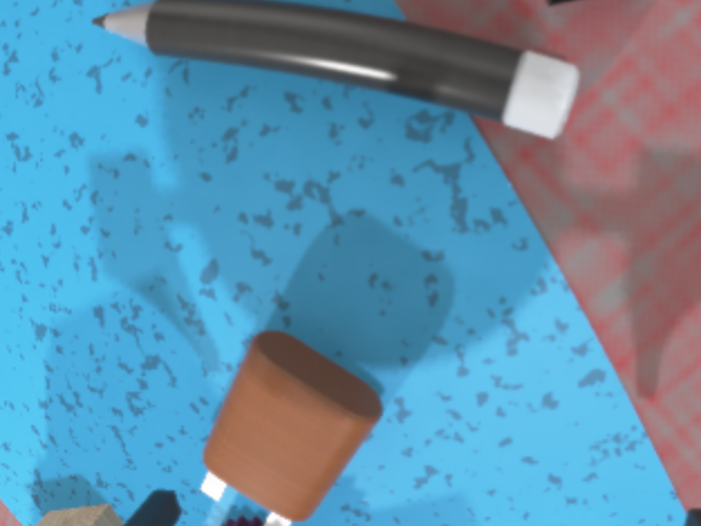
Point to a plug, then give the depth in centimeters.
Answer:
[287,428], 12.6 centimeters

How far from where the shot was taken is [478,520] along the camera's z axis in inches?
5.49

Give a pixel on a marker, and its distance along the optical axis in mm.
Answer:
(357, 54), 99 mm

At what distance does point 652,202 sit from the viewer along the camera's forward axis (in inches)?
4.12

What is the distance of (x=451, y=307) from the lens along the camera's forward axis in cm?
12.4

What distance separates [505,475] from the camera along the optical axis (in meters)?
0.133

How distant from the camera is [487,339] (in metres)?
0.124

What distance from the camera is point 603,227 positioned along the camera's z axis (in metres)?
0.109

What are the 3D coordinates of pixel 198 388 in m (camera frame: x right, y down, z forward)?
(-0.045, 0.035, 0.152)

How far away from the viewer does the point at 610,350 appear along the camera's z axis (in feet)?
0.381

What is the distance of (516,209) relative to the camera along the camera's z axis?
11.4 centimetres

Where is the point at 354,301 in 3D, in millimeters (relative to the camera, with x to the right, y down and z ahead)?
(1, 9, 130)
